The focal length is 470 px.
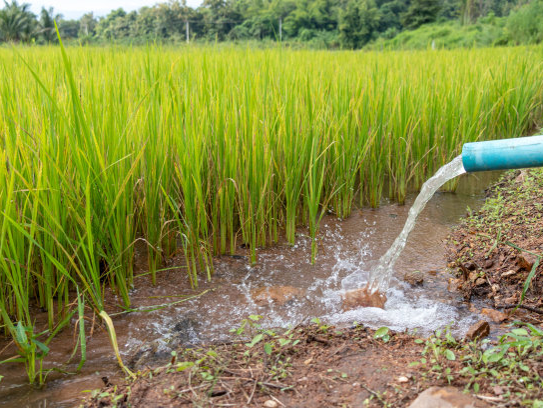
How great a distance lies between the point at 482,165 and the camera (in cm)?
143

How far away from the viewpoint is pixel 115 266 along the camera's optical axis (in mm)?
1801

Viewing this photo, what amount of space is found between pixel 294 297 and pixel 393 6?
2660cm

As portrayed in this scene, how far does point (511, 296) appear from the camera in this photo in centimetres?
188

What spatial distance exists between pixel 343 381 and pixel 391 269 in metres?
0.95

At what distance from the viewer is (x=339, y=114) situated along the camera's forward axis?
2857 millimetres

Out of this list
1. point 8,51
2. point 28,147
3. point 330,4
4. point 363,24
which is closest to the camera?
point 28,147

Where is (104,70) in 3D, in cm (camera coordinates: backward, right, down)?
(-337, -120, -96)

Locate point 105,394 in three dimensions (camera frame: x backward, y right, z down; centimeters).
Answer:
(-130, -46, 53)

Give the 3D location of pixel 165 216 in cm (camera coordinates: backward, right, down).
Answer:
(-217, -49, 6)

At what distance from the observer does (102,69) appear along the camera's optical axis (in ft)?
11.1

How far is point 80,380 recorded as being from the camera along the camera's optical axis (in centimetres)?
150

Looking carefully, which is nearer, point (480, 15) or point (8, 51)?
point (8, 51)

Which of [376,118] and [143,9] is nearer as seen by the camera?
[376,118]

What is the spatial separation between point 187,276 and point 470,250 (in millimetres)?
1386

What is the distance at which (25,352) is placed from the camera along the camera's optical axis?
143cm

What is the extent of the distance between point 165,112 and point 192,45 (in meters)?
4.43

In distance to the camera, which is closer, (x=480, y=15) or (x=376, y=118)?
(x=376, y=118)

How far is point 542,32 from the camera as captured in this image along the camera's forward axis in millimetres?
12361

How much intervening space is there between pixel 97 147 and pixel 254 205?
3.03 feet

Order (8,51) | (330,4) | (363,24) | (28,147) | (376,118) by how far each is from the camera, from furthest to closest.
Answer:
1. (330,4)
2. (363,24)
3. (8,51)
4. (376,118)
5. (28,147)

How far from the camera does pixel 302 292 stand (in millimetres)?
2047

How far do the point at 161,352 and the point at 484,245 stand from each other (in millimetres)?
1612
